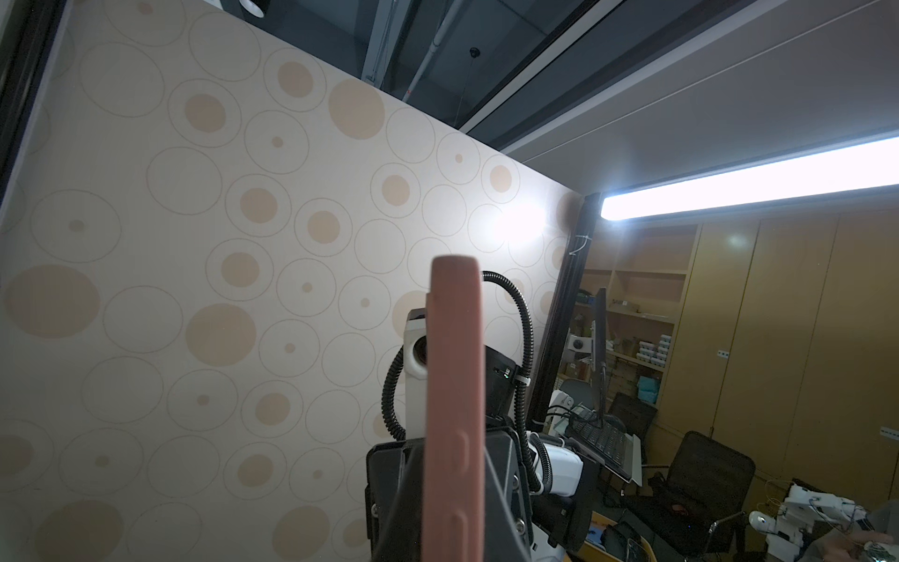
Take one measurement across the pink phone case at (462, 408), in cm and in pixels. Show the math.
True span ~ 1.2 cm
Endpoints: (426, 408), (484, 409)
Span in pixels = sqrt((484 - 426)**2 + (409 - 408)**2) = 58 px
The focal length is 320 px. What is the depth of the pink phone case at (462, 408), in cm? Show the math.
Distance = focal length * true span / span in pixels = 320 * 1.2 / 58 = 6.6 cm
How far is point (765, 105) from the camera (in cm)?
169.3
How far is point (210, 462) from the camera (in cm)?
56.3
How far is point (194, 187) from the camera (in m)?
0.529
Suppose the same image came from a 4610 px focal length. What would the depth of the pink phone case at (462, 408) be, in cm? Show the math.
Distance = focal length * true span / span in pixels = 4610 * 1.2 / 58 = 95.4 cm
